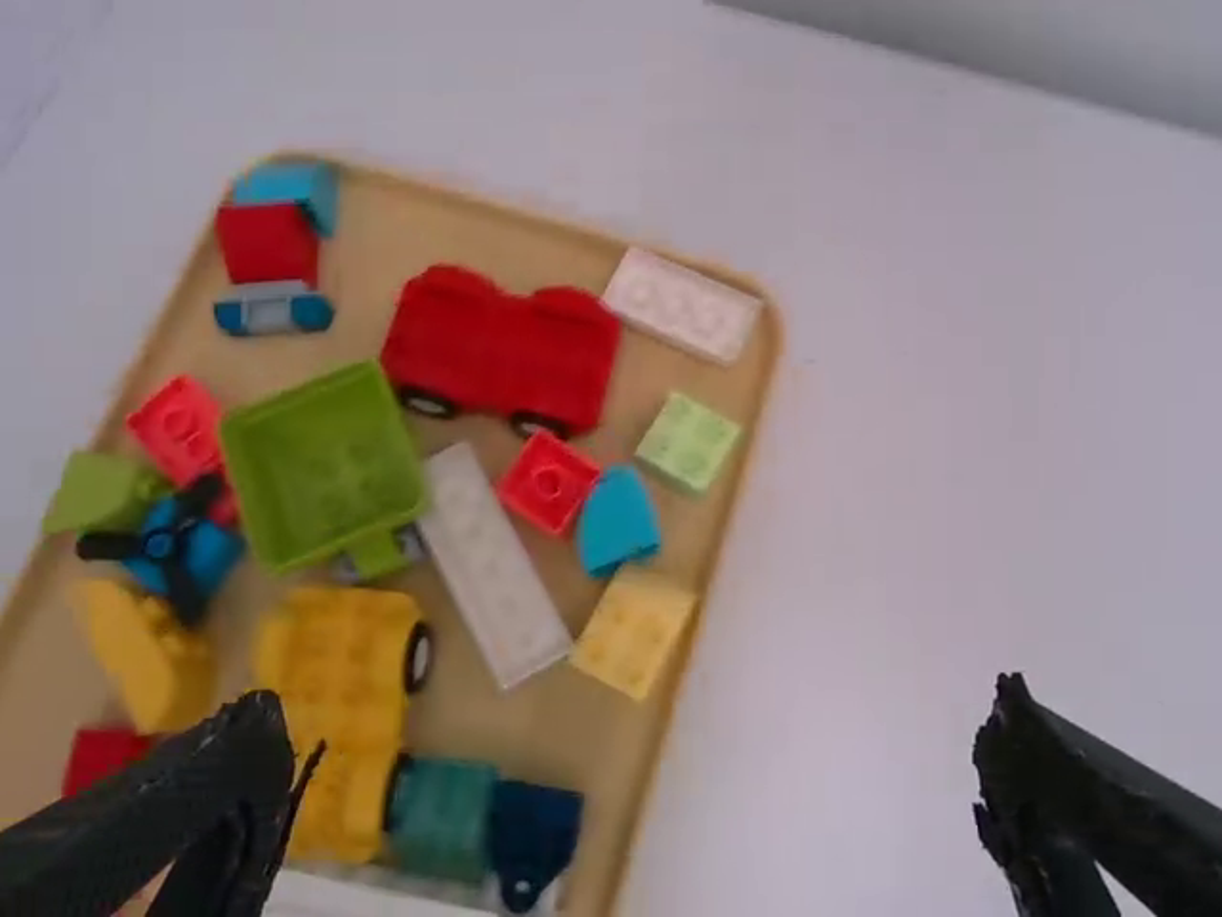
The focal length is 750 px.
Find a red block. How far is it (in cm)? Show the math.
Position in the image: (545, 488)
Opposite edges: (525, 518), (571, 450)
Span in pixels = sqrt((571 - 525)^2 + (518 - 450)^2) = 82 px
Real span ≈ 3.2 cm
Distance = focal length * real span / span in pixels = 750 * 3.2 / 82 = 29.3 cm
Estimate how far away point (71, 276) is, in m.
0.35
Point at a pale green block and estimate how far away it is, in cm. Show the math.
Position in the image: (690, 440)
Opposite edges: (654, 423), (723, 464)
Span in pixels = sqrt((723 - 654)^2 + (464 - 423)^2) = 80 px
Real span ≈ 3.2 cm
Distance = focal length * real span / span in pixels = 750 * 3.2 / 80 = 30.0 cm
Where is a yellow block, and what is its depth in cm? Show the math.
Position in the image: (631, 639)
Opposite edges: (605, 683), (663, 575)
Span in pixels = sqrt((663 - 605)^2 + (683 - 575)^2) = 123 px
Real span ≈ 4.6 cm
Distance = focal length * real span / span in pixels = 750 * 4.6 / 123 = 28.0 cm
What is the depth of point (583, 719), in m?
0.29
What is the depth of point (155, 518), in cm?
29.4
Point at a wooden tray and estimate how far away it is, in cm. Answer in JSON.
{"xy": [562, 730], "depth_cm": 29.1}
